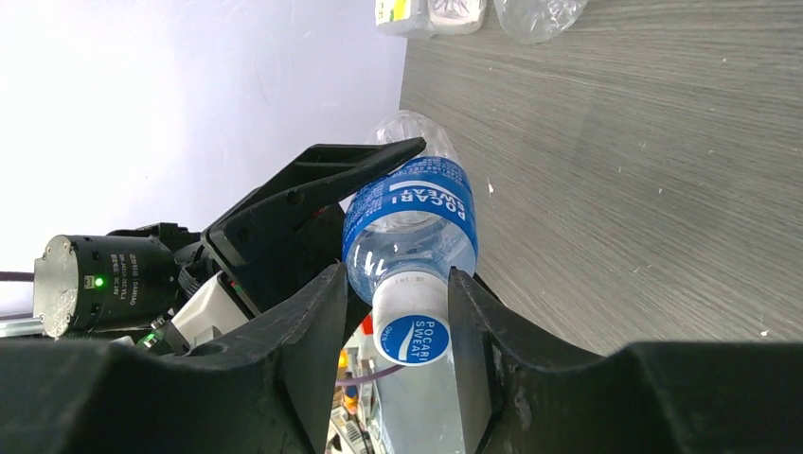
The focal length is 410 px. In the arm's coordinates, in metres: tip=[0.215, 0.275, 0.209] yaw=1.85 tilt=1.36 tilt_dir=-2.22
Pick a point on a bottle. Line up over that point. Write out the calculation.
Bottle: at (411, 222)
Going straight down, the gripper lands at: (400, 274)
Offset right in the picture: about -0.019 m, after correcting for the viewing angle (in raw pixels, the point is right of the landing spot)
Offset up in the picture: about 0.019 m
Picture right, in the arm's axes = (cos(yaw), sin(yaw)) = (cos(1.85), sin(1.85)) = (-0.276, 0.961)
Picture up, in the arm's axes = (-sin(yaw), cos(yaw)) = (-0.961, -0.276)
Move = offset right * picture right + offset up * picture up = -0.019 * (-0.276, 0.961) + 0.019 * (-0.961, -0.276) = (-0.013, -0.024) m
Goal = tip + move = (0.215, 0.275) + (-0.013, -0.024) = (0.202, 0.251) m
Length of the move = sqrt((-0.013)^2 + (-0.024)^2) = 0.027 m
Lined up to begin with (within 0.02 m)? 0.027 >= 0.02, so no
